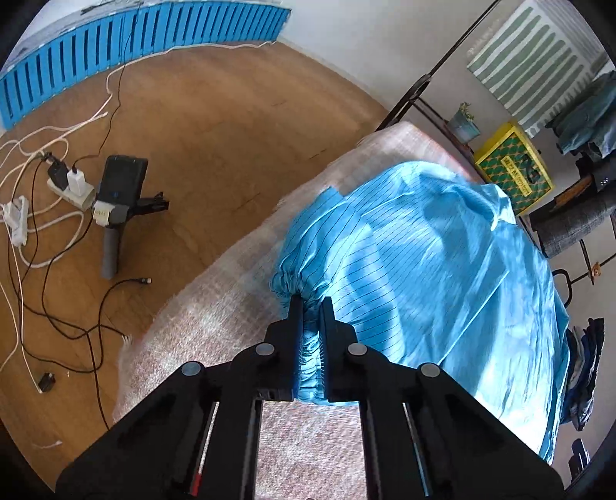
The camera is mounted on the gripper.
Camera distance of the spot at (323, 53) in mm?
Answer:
1187 mm
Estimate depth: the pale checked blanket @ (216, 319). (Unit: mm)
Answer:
136 mm
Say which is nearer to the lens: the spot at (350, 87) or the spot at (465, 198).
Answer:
The spot at (465, 198)
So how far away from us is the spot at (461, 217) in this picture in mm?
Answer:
267 mm
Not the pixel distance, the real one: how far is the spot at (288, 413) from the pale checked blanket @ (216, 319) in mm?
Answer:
76 mm
